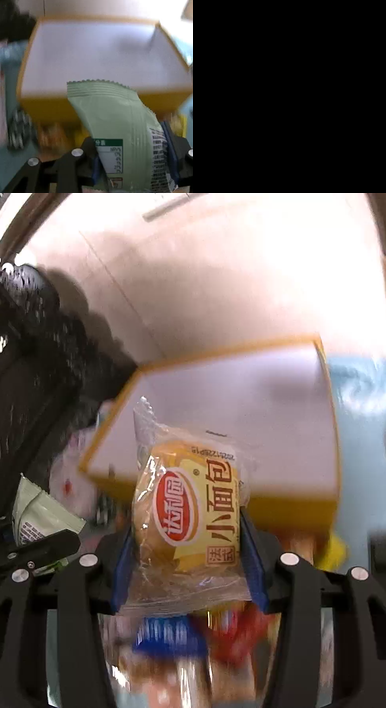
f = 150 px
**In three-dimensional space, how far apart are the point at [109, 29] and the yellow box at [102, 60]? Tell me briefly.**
About 8.8 cm.

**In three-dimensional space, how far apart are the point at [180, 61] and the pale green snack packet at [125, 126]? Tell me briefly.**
About 28.1 cm.

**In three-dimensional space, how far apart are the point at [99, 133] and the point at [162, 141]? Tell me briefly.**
About 4.2 cm.

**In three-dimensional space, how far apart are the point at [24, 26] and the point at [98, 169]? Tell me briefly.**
About 41.8 cm.

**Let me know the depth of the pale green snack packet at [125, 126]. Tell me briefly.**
I'd estimate 9.1 cm.

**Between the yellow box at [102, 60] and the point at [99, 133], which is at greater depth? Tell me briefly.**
Farther: the yellow box at [102, 60]

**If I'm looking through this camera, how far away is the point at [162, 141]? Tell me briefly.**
Approximately 9.1 cm.

